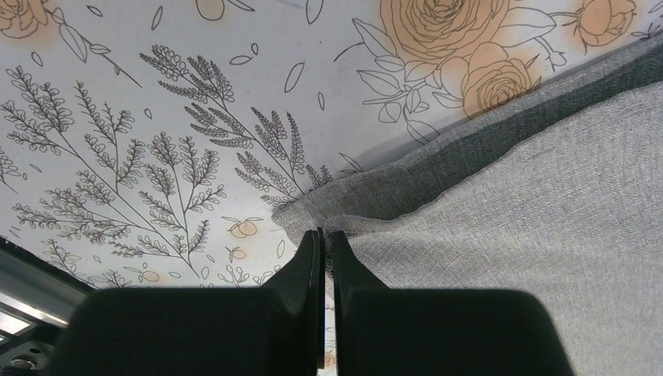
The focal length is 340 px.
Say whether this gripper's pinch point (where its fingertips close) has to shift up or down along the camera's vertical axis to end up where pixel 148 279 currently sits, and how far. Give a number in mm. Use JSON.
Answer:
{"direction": "down", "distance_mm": 31}

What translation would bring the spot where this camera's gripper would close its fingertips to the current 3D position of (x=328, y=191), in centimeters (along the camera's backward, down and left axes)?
(-0.3, -1.9, 0.0)

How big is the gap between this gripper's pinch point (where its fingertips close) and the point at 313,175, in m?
0.027

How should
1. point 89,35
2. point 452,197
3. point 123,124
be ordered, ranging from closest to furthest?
point 89,35, point 123,124, point 452,197

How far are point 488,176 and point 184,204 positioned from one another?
140 millimetres

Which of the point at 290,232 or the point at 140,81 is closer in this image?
the point at 140,81

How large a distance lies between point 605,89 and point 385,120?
86 mm

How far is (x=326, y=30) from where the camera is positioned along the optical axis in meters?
0.113

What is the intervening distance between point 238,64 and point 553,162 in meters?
0.137

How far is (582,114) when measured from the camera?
0.436 ft

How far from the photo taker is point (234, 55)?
117 millimetres

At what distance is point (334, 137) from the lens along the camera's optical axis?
5.45 inches

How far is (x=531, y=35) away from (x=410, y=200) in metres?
0.079

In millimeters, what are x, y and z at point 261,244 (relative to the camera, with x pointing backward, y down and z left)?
(-175, 27, 37)

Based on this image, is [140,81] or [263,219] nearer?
[140,81]

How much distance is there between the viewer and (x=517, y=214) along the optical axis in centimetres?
16.2

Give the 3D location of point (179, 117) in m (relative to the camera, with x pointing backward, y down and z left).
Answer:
(-0.131, -0.029, 0.060)

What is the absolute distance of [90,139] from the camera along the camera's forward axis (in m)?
0.135

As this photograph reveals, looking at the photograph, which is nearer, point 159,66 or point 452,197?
point 159,66

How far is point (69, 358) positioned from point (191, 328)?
1.1 cm

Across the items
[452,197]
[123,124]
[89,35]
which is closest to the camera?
[89,35]

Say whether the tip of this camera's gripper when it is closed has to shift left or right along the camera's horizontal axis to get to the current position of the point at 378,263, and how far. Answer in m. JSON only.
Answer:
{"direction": "right", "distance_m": 0.025}

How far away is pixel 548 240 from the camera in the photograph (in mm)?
174

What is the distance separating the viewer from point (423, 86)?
127 mm

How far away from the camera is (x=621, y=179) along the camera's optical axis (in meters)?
0.153

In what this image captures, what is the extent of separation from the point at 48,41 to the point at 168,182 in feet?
0.208

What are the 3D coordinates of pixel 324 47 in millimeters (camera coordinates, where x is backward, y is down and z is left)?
(-117, -50, 3)
